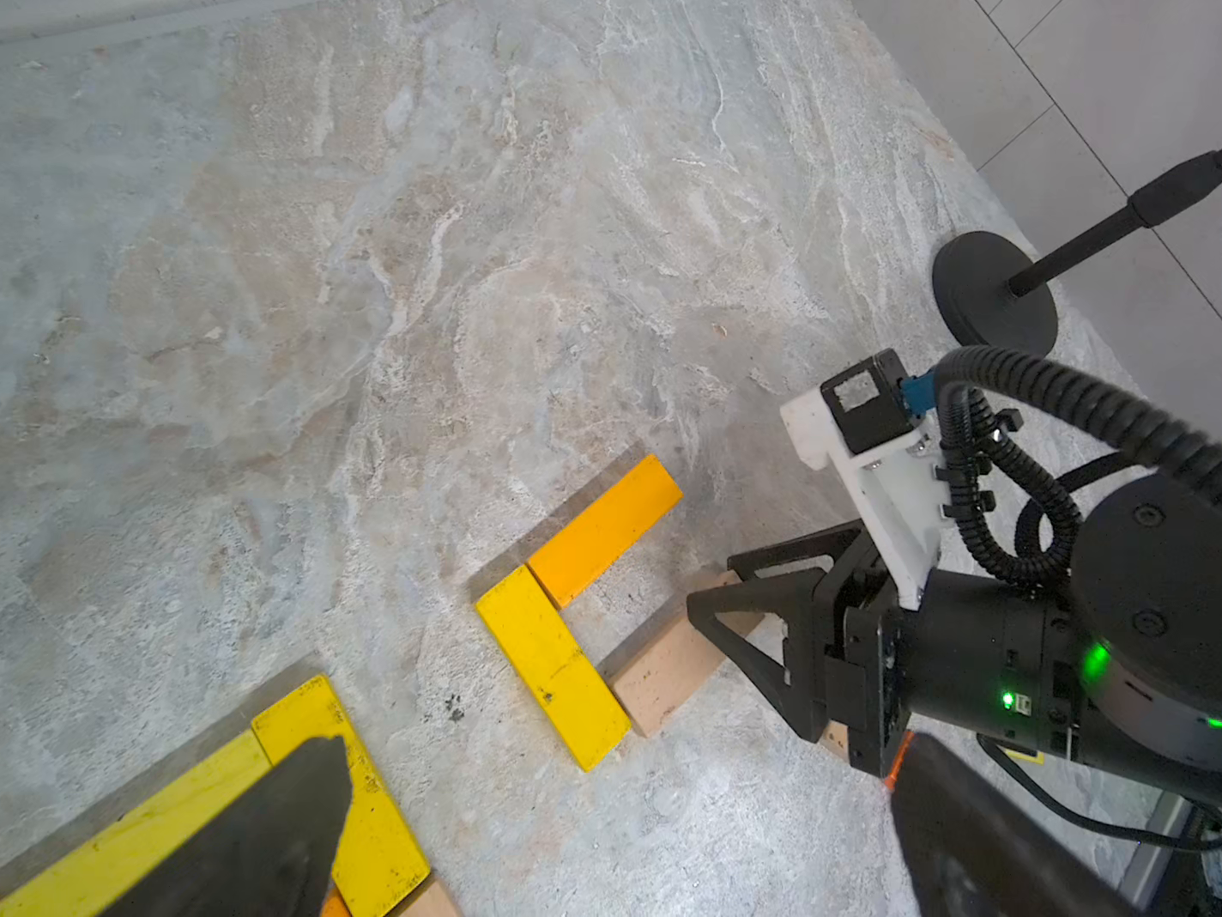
I'd like the real length of the yellow block at [521, 618], please.
Options: 36cm | 9cm | 4cm | 18cm

9cm

depth from camera for the yellow block at [521, 618]
Options: 27cm | 43cm

27cm

